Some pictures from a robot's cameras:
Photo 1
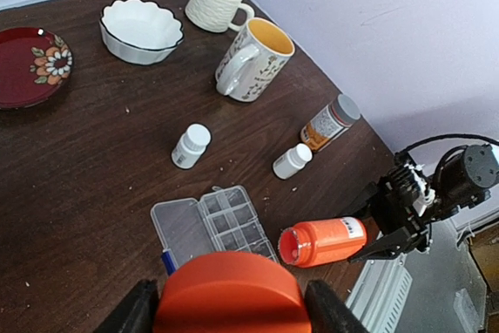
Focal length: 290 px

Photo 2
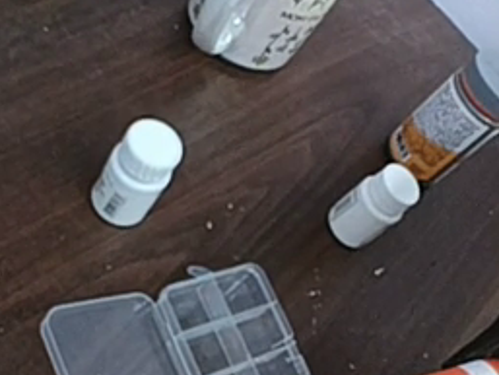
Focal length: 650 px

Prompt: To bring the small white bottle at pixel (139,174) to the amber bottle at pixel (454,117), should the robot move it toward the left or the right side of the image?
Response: right

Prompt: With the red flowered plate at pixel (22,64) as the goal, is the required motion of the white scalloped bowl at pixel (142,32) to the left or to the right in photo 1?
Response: left

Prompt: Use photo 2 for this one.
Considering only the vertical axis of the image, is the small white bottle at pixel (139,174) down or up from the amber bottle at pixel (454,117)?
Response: down

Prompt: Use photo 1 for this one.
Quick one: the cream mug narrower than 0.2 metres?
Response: yes

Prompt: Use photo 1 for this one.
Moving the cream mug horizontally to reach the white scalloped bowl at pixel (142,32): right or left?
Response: left

